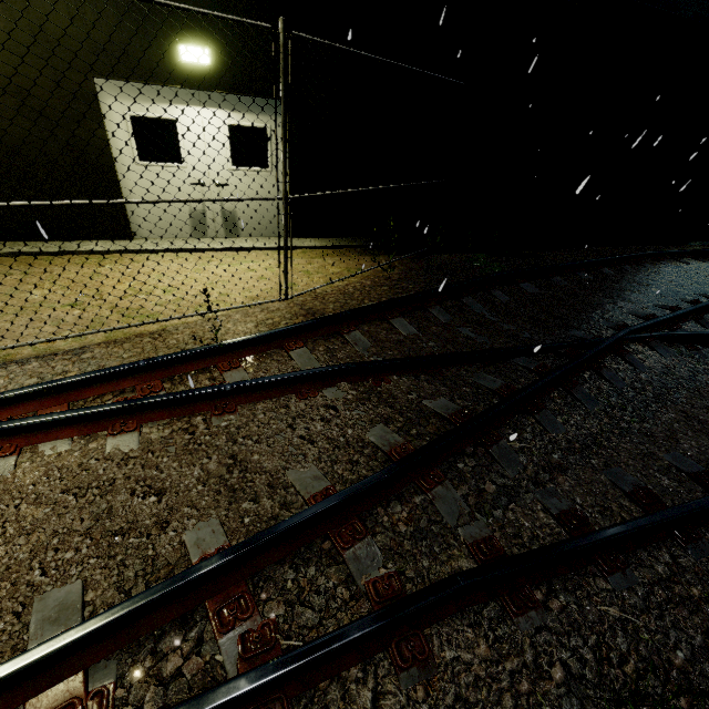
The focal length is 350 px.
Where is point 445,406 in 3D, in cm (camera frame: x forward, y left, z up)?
(340, -88, -49)

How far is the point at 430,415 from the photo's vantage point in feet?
10.9

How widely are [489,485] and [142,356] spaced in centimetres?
356

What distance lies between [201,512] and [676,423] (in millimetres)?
4563

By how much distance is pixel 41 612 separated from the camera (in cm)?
184

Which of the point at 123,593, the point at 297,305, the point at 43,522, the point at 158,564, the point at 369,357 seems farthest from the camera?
the point at 297,305

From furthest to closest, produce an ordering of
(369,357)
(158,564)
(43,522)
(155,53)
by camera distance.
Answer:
(155,53) > (369,357) > (43,522) > (158,564)

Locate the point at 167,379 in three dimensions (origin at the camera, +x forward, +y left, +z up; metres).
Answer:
(3.43, 1.81, -0.24)

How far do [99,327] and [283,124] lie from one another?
10.8ft

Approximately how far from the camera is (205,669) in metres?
1.71

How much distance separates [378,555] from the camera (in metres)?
2.22

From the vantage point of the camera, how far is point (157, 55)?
5547 mm

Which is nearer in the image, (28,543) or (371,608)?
(371,608)

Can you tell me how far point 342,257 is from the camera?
7.39 m

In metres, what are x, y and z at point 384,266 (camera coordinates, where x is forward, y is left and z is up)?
(7.19, -0.62, 1.79)

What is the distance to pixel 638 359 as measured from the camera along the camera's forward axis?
453cm

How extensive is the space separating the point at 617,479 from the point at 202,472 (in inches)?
131

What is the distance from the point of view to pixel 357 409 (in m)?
3.32

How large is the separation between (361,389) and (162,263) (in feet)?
15.8

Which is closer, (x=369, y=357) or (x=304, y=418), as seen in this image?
(x=304, y=418)

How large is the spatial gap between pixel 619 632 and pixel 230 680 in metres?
2.14

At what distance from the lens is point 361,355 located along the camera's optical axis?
405 centimetres

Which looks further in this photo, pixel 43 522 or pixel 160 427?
pixel 160 427
